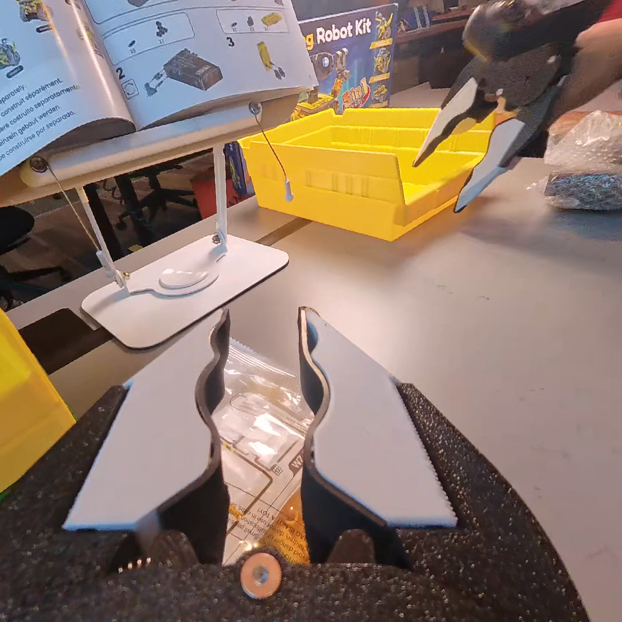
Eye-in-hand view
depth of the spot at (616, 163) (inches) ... 19.2
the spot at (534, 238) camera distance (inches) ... 17.9
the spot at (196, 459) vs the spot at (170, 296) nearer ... spot at (196, 459)
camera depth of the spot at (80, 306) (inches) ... 16.3
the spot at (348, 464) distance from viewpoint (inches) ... 2.8
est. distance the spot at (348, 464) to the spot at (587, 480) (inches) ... 8.4
